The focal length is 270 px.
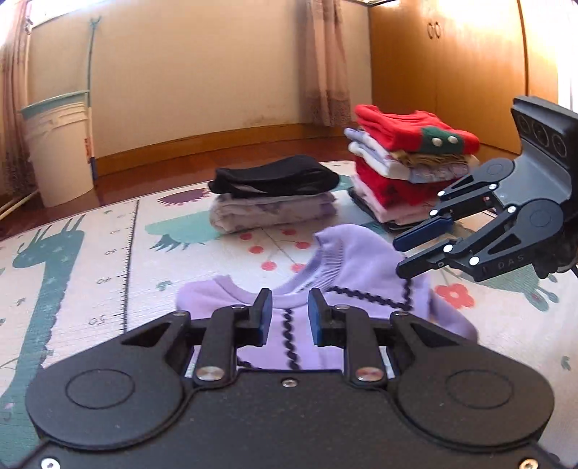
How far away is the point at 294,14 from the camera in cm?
120.1

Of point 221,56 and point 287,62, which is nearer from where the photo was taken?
point 221,56

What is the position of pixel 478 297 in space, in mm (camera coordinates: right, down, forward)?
(263, 90, 302)

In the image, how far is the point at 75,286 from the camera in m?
0.34

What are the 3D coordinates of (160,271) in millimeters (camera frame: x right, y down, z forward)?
(-208, 61, 393)

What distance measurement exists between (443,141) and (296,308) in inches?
13.70

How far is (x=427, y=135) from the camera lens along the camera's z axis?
367 mm

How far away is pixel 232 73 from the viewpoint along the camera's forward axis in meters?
1.24

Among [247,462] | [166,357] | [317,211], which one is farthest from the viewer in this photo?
[317,211]

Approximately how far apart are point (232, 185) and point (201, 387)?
16.37 inches

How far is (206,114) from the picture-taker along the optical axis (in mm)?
1282

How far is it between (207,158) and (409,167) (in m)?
1.03

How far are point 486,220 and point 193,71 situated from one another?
140.7cm

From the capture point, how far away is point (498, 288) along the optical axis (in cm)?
31.0

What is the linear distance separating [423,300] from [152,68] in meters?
1.47

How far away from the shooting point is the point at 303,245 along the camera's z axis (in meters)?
0.45

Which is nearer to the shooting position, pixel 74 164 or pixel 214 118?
pixel 74 164

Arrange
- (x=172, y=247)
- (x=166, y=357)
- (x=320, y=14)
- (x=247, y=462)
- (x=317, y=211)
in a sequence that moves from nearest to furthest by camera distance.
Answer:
(x=247, y=462) < (x=166, y=357) < (x=172, y=247) < (x=317, y=211) < (x=320, y=14)

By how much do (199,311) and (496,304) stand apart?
372 millimetres

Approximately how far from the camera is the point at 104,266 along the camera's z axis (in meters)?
0.40

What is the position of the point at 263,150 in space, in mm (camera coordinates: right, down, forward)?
(-128, -390, 1241)

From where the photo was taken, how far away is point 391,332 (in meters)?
0.09

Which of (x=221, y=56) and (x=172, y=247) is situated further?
(x=221, y=56)
